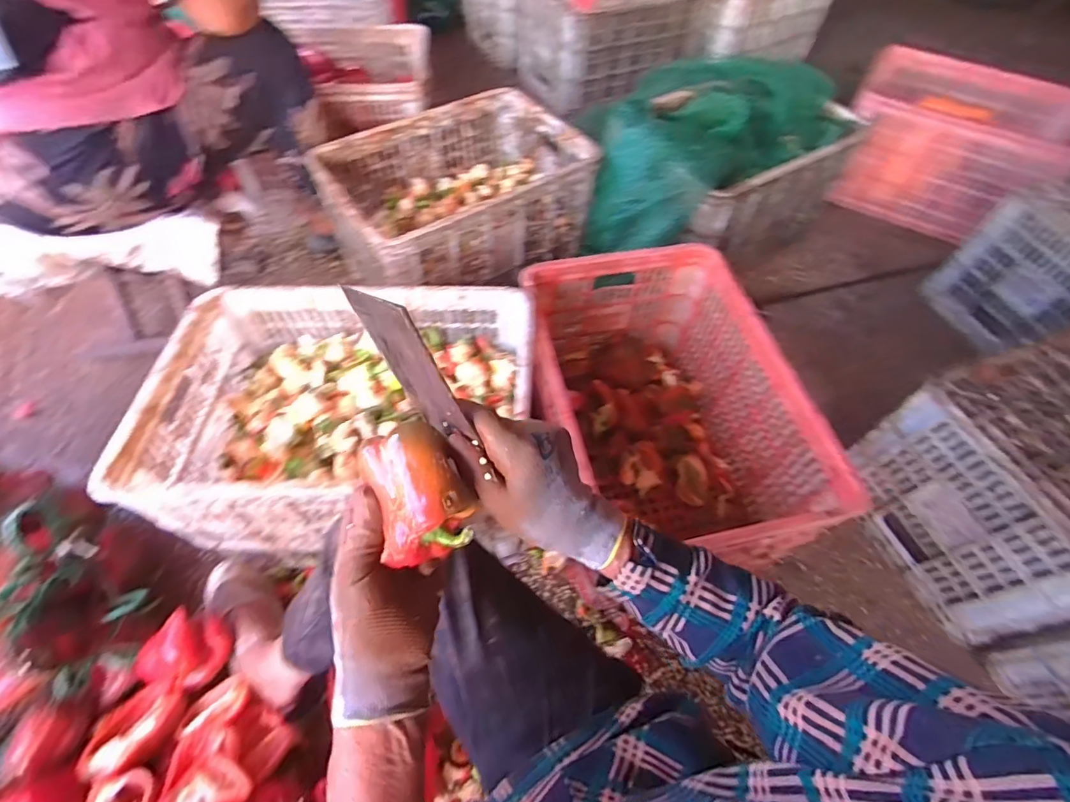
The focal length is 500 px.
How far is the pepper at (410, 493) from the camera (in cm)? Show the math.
Endpoints: (402, 422), (437, 559)
Real size ~ 10.2 cm
Size in the image = sqrt((437 - 402)**2 + (559 - 422)**2) = 141 px
Distance from the camera = focal length * real size / size in the image = 500 * 10.2 / 141 = 36.2 cm
